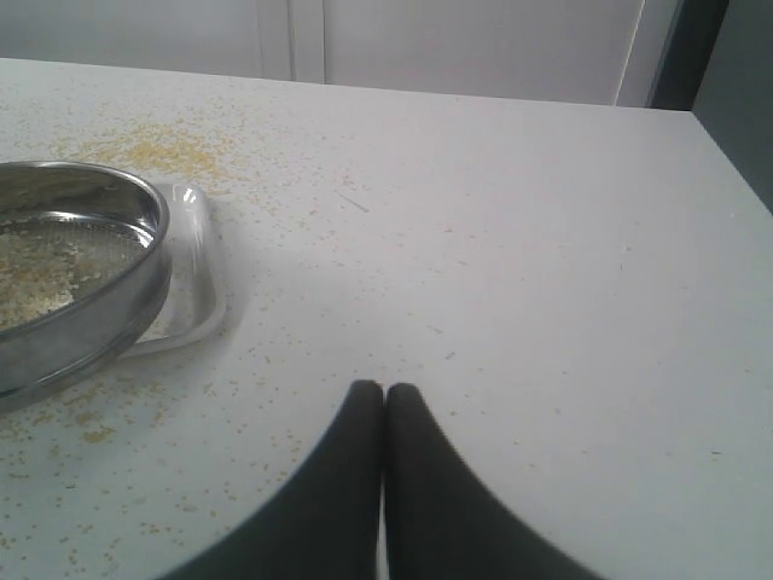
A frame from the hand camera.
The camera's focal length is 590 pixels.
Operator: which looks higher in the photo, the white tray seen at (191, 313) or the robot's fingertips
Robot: The white tray seen at (191, 313)
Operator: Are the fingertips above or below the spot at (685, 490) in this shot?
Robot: Above
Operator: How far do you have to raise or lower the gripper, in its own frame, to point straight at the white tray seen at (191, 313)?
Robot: 3.5 inches down
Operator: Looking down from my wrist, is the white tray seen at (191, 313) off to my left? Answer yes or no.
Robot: Yes
